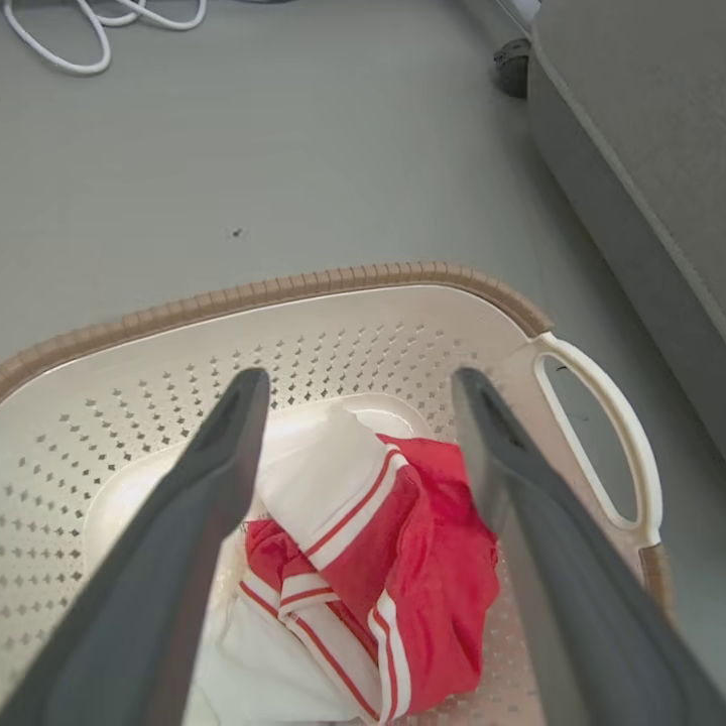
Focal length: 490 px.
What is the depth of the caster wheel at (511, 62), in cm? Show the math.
Real span: about 6.1 cm
Edges: (508, 95), (513, 41)
Apparent span = sqrt((513 - 508)^2 + (95 - 41)^2) = 54 px
Depth = focal length * real span / apparent span = 490 * 6.1 / 54 = 55.4 cm
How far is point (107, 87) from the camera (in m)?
0.45
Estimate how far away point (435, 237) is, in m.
0.47
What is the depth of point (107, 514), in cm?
30.0
